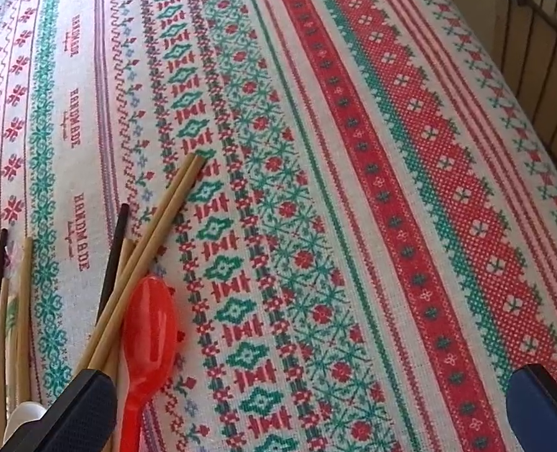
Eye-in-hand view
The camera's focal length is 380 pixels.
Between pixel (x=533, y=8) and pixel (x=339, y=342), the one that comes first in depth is pixel (x=339, y=342).
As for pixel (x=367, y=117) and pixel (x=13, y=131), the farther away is pixel (x=13, y=131).
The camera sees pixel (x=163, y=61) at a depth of 23.6 centimetres.
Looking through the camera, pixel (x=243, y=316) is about 17.5 centimetres away.
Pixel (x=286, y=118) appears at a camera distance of 20.1 centimetres.
